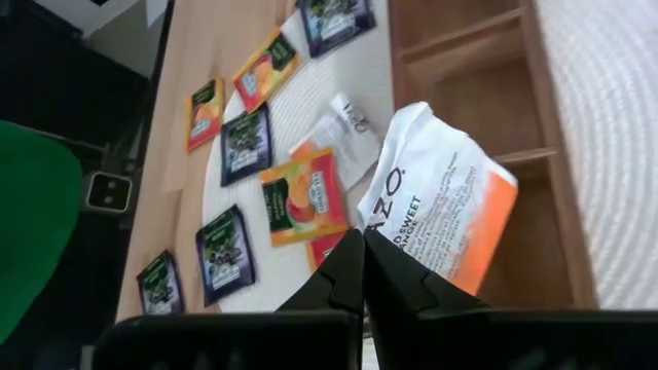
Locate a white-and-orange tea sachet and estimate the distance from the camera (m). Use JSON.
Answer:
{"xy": [442, 207], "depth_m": 0.118}

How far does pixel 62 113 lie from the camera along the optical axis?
64.92 inches

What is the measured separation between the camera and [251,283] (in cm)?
28.5

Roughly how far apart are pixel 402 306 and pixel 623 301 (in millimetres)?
158

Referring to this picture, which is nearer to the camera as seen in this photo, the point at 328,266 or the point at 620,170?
the point at 328,266

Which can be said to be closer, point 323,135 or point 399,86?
point 399,86

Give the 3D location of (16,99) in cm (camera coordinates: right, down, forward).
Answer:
(-145.5, -39.5, 151.4)

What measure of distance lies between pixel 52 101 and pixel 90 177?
67.03 inches

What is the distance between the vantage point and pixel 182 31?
46.5 centimetres

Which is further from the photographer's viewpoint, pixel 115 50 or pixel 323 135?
pixel 115 50

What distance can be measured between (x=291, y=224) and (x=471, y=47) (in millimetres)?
180

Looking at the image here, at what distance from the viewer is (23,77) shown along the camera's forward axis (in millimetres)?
1537

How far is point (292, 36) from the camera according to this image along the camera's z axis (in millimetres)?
330

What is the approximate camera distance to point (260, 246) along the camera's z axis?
294mm

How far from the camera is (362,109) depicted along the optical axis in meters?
0.266

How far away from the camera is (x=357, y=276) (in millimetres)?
73

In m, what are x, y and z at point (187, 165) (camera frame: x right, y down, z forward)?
(-0.171, -0.023, 0.387)

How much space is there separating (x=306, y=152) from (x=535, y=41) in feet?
0.566
